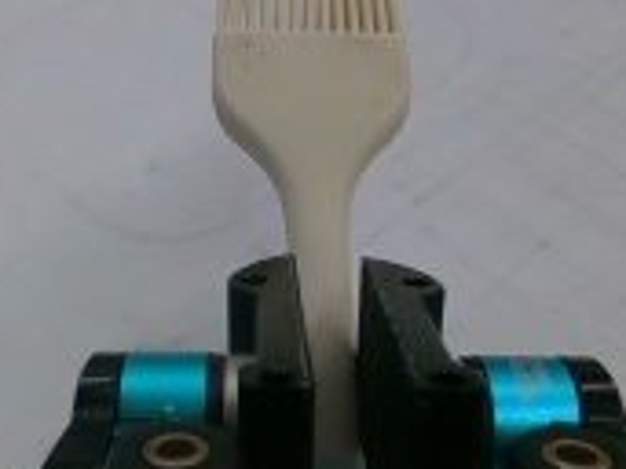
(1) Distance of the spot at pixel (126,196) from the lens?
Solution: ~0.203 m
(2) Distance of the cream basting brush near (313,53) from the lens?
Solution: ~0.127 m
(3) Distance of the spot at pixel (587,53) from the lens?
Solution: ~0.268 m
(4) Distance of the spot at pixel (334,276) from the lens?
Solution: ~0.110 m
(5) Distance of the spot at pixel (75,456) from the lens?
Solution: ~0.074 m
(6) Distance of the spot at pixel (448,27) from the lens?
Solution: ~0.268 m
